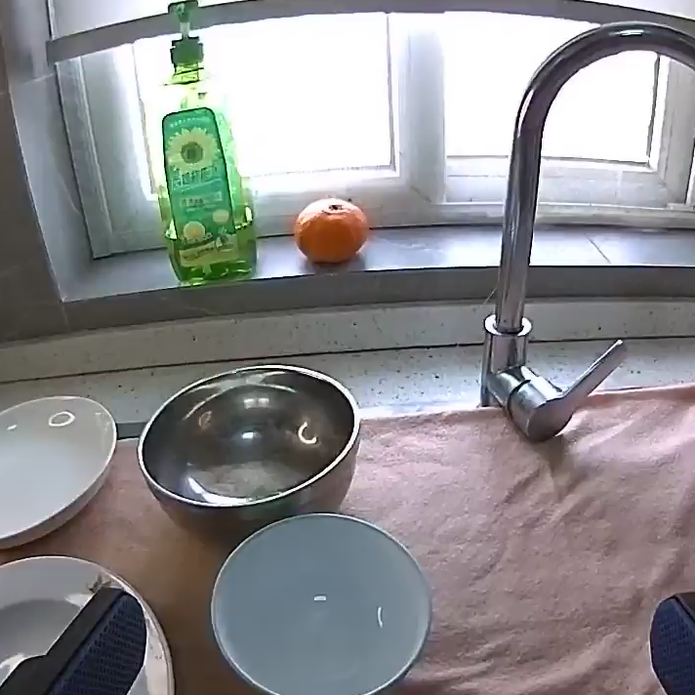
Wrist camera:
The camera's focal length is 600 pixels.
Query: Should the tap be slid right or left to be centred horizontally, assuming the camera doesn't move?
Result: left
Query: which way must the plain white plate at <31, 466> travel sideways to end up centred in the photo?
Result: right
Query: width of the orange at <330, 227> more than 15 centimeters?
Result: Nope
